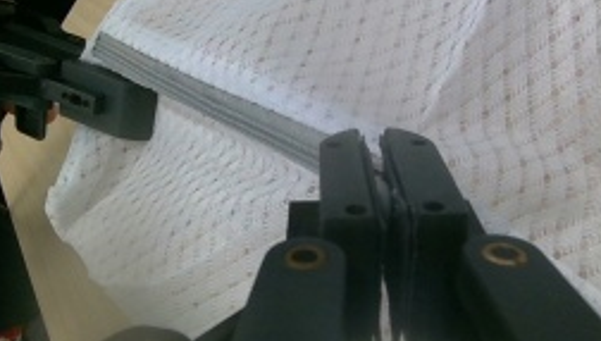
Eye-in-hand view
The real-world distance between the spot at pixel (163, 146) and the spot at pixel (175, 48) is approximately 3.6 centimeters.
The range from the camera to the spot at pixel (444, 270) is 7.5 centimeters.
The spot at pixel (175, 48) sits 17.1 centimeters from the camera.
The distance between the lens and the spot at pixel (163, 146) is 18.6 centimeters.
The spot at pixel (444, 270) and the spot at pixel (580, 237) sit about 6.5 centimeters from each other.
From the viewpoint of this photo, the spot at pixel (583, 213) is 12.4 centimeters away.
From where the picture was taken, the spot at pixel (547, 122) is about 13.7 centimeters away.
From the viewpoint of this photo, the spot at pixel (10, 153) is 44.5 centimeters away.
